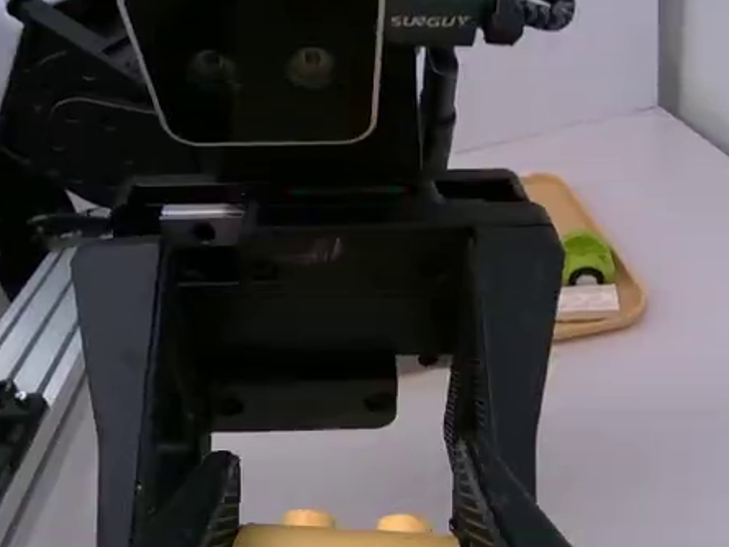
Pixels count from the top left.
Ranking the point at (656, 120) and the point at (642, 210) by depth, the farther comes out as the point at (656, 120).
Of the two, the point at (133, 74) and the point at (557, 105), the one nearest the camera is the point at (133, 74).
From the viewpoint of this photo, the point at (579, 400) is 45.8cm away.
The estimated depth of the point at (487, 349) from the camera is 12.4cm.
